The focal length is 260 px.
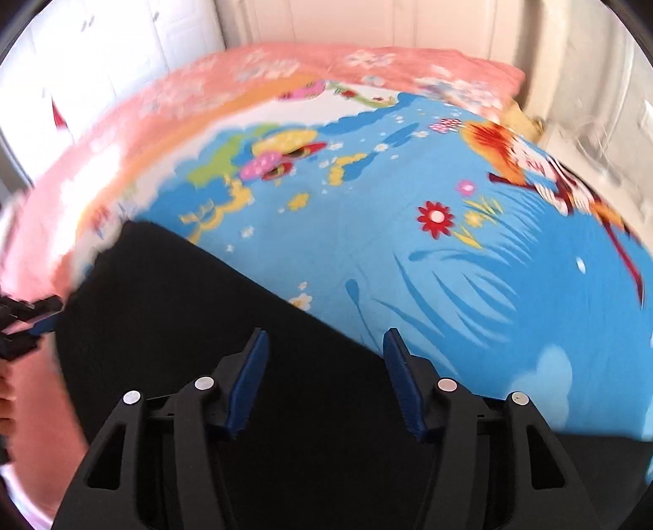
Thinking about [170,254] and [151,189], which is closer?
[170,254]

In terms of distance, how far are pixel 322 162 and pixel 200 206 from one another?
0.140m

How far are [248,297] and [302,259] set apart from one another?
56 millimetres

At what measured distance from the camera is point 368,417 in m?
0.110

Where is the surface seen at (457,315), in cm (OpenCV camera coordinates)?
(8.2, 3.1, 14.5)

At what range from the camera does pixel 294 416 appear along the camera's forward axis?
111 mm

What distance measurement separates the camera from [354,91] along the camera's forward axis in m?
0.376

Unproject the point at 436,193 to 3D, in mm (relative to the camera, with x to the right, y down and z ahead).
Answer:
(96, -63, 206)

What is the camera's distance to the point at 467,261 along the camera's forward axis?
16.5 centimetres

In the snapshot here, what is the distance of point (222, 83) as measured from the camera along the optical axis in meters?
0.578

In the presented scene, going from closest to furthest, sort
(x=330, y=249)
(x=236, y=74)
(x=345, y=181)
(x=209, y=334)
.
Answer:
(x=209, y=334) < (x=330, y=249) < (x=345, y=181) < (x=236, y=74)

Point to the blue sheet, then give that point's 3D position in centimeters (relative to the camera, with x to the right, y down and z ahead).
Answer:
[471, 265], at (10.3, 0.0, 16.3)

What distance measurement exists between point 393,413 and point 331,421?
0.031 m

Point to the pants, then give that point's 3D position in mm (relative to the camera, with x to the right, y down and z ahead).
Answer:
(199, 311), at (-77, 28, 142)

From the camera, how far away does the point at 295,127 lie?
31.7cm

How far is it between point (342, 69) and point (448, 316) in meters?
0.578

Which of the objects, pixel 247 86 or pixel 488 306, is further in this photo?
pixel 247 86

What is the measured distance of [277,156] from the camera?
279 mm

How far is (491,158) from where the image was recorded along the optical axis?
231mm
